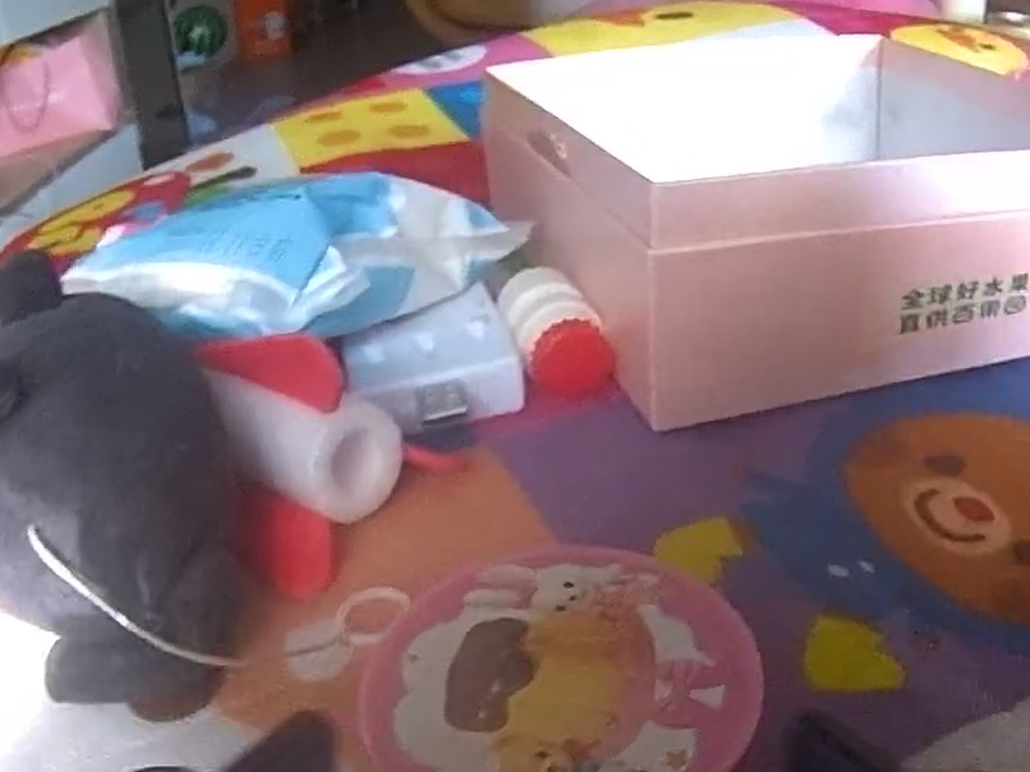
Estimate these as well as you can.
closest to cam between the pink cartoon lid @ (564,692) and the box @ (836,251)? The pink cartoon lid.
Is the small red-capped bottle @ (555,327) small enough across to fit a 5 centimetres opening? Yes.
Which is farther out, the white charger @ (440,366) or the black plush toy @ (95,481)? The white charger.
How much distance separates the camera from the blue-white bag @ (286,251) (centimetres)? Write numbers in words. Twenty-two centimetres.
